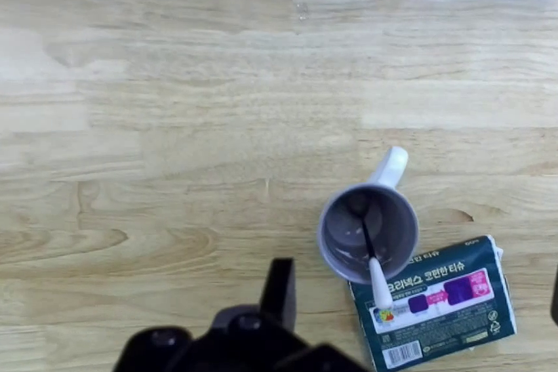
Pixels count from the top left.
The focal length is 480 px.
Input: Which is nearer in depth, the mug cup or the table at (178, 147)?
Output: mug cup
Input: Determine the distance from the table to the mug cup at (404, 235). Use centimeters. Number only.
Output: 25.4
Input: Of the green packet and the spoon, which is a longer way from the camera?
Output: green packet
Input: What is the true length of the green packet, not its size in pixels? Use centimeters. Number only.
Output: 15.8
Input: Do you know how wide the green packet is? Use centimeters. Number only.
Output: 11.2
